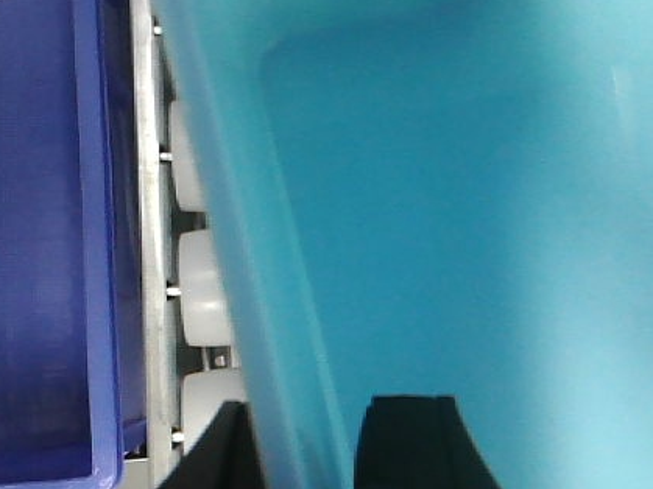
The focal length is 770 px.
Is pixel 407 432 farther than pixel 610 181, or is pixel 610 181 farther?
pixel 610 181

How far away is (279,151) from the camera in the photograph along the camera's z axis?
0.189 m

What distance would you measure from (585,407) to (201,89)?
0.121 meters

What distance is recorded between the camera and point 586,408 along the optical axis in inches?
7.41

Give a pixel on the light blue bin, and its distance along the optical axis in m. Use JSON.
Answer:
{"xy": [529, 203], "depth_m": 0.191}

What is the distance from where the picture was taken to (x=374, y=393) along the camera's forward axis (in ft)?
0.604

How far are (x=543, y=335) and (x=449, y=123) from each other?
57mm

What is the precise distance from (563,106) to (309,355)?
0.293 feet

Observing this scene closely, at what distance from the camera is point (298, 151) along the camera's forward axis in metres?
0.191

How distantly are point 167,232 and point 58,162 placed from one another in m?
0.494

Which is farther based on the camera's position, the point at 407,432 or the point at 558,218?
the point at 558,218

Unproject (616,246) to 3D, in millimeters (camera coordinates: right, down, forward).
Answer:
(72, 1, 194)

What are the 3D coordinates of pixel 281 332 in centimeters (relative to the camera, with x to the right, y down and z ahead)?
(-0.9, 1.7, 15.0)

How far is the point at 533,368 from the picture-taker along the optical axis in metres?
0.188

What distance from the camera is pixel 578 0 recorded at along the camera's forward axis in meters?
0.193

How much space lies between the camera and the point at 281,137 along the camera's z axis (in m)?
0.190

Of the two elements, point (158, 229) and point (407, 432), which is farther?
point (158, 229)

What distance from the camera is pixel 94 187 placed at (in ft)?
1.653
